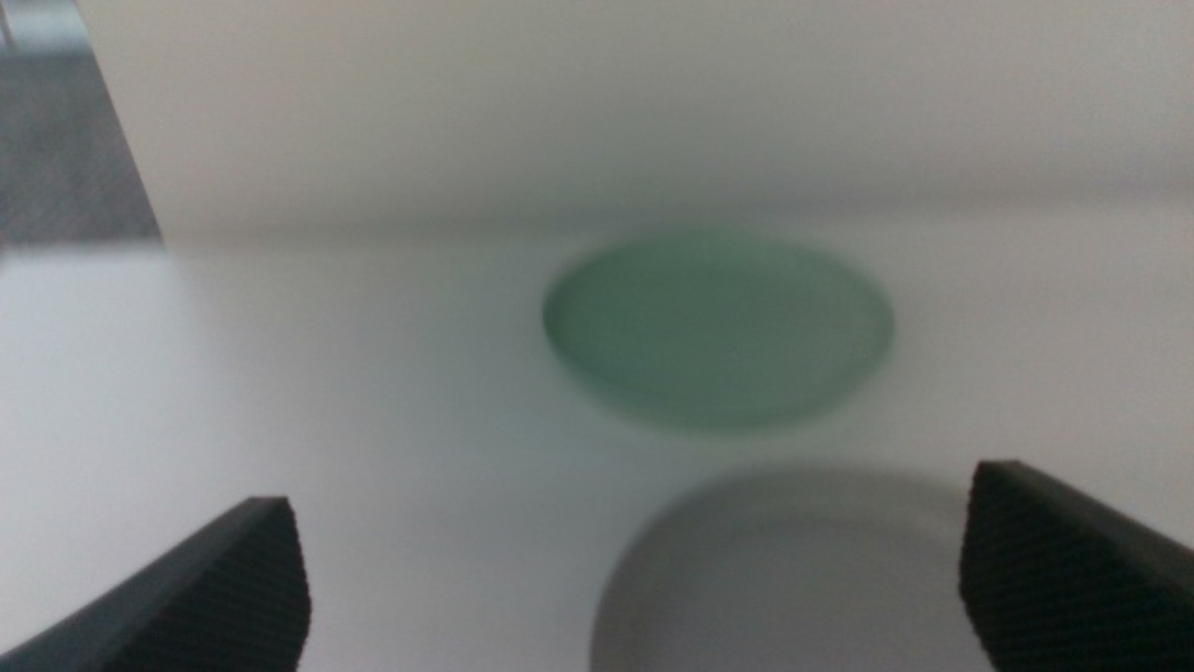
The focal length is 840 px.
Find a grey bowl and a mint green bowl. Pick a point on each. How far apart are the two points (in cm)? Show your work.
Grey bowl: pixel (784, 579), depth ≈ 32.3 cm
Mint green bowl: pixel (719, 331), depth ≈ 45.4 cm
Difference in the image plane ≈ 9.6 cm
Depth difference = 45.4 - 32.3 = 13.1 cm
Total distance = √(difference in the image plane² + depth difference²) = √(9.6² + 13.1²) = 16.2 cm
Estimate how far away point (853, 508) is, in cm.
34.9
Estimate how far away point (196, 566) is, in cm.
9.5
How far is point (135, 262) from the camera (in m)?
0.530
